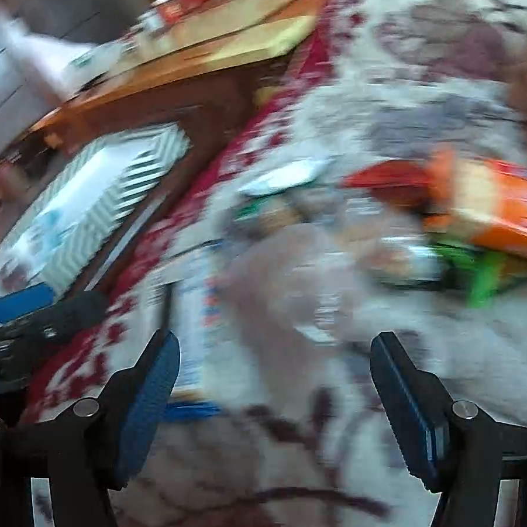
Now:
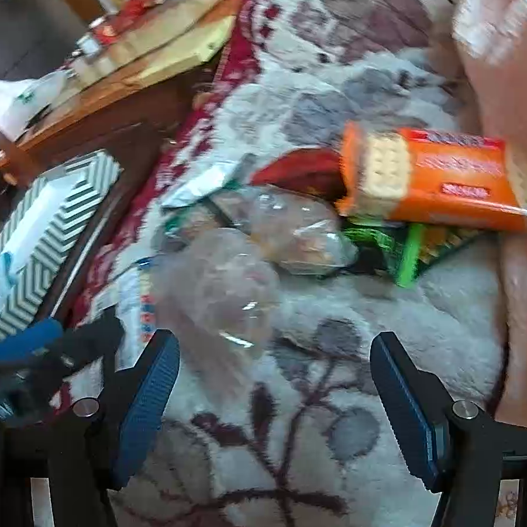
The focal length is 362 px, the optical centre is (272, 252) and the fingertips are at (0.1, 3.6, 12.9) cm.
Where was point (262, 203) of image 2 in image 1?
[352, 206]
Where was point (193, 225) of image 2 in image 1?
[272, 216]
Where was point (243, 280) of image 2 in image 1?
[328, 279]
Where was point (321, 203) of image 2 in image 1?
[410, 216]
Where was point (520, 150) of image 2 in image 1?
out of view
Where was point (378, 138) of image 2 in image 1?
[465, 164]
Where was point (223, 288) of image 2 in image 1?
[306, 283]
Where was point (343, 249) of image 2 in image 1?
[428, 264]
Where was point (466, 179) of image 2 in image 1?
out of view
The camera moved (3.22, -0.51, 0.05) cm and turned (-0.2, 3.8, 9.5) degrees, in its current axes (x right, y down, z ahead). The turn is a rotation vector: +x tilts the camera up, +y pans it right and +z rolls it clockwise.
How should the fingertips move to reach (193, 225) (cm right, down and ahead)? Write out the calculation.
Same point in image 1: (272, 216)
Lens distortion: small
Corrected for the turn = (272, 216) rotated by (0.2, -3.8, -9.5) degrees = (242, 217)
Shift in x = 242 − 193 = 49 px
Pixels from centre = 242 − 272 = -30 px
Depth = (focal length × move right − pixels from centre × move ahead) ÷ shift = (362 × 3.22 − (-30) × 0.05) ÷ 49 = (1165.64 − (-1.5)) ÷ 49 = 1167.14 ÷ 49 = 23.8 cm
Right of the camera = (x − centre x) × depth ÷ focal length = (193 − 272) × 23.8 ÷ 362 = -5.2 cm
Down from the camera = (y − centre y) × depth ÷ focal length = (225 − 252) × 23.8 ÷ 362 = -1.8 cm
From the fingertips = (right, down, depth) − fingertips = (-5.2, -1.8, 23.8) − (0.1, 3.6, 12.9) = (-5.3, -5.4, 10.9) cm
Would the fingertips close on that exact spot? no
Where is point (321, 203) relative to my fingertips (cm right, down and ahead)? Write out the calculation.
Same point in image 1: (410, 216)
Lens distortion: too large to triangulate
Depth by eye ≈ 18.9 cm
Right of the camera = (x − centre x) × depth ÷ focal length = (321 − 272) × 18.9 ÷ 362 = 2.6 cm
Down from the camera = (y − centre y) × depth ÷ focal length = (203 − 252) × 18.9 ÷ 362 = -2.6 cm
From the fingertips = (right, down, depth) − fingertips = (2.6, -2.6, 18.9) − (0.1, 3.6, 12.9) = (2.5, -6.2, 6.0) cm
Would the fingertips close on that exact spot? no
